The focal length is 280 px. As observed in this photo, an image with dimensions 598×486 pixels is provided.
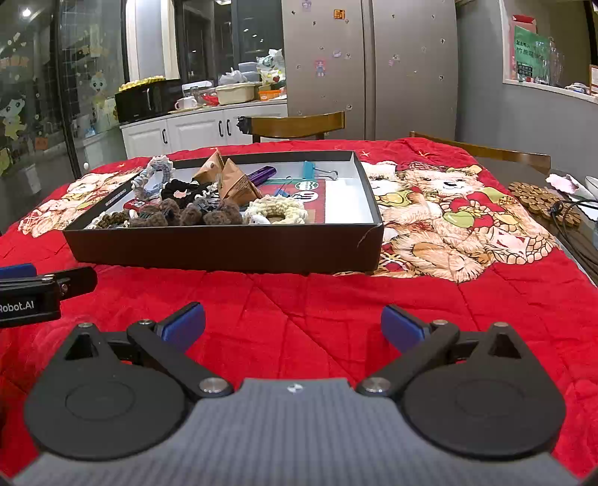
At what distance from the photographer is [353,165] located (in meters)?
0.367

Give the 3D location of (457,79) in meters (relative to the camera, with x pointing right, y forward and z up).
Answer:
(0.861, 1.127, 0.841)

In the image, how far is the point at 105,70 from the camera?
5.161 ft

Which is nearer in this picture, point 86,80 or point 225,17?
point 86,80

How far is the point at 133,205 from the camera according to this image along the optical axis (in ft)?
1.048

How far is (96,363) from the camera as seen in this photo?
5.3cm

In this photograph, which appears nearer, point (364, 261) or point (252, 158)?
point (364, 261)

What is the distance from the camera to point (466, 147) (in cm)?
65.9

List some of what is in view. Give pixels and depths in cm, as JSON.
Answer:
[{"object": "shallow black box", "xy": [224, 249], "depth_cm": 21.0}, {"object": "cream scrunchie", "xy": [277, 213], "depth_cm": 27.2}, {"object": "blue-grey scrunchie", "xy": [153, 180], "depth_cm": 35.7}, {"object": "teal binder clip", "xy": [311, 172], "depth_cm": 38.0}]

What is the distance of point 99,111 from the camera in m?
1.647

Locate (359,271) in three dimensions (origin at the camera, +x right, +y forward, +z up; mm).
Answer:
(49, 211, -26)

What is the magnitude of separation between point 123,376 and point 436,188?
392mm

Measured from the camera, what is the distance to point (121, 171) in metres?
0.554

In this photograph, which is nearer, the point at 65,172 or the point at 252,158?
the point at 252,158

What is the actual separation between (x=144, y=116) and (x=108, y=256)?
78.88 inches

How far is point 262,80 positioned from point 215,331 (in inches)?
80.21

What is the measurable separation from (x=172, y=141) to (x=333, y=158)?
1.822m

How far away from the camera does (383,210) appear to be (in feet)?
0.993
